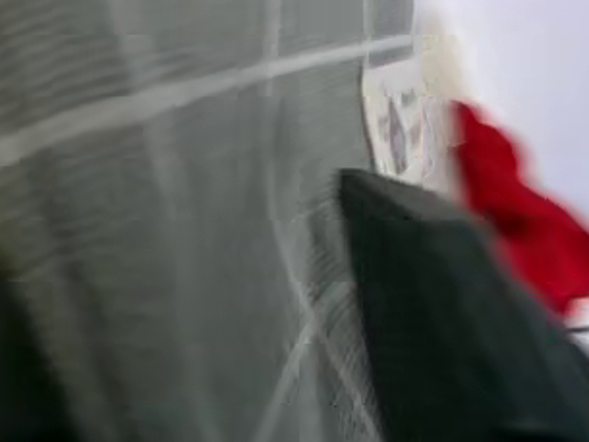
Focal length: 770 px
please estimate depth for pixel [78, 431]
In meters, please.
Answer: 0.061
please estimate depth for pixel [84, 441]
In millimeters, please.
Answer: 62
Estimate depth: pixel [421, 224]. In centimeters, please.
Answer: 7.9
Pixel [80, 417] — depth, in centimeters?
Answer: 6.2
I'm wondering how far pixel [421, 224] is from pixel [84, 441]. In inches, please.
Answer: 1.5
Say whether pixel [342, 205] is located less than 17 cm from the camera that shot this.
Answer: yes
